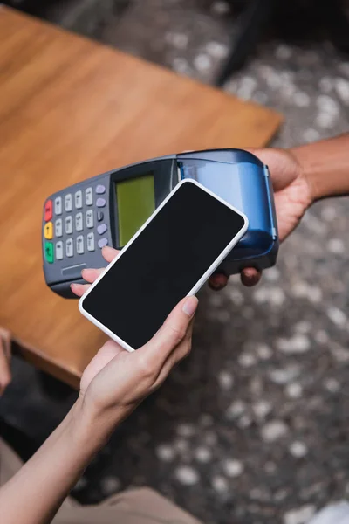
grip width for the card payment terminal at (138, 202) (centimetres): 8.4
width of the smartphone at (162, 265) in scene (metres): 0.065
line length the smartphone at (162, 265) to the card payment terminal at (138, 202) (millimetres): 72
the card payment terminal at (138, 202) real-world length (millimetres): 192
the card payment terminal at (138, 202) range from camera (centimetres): 66.8
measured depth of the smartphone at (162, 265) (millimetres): 623
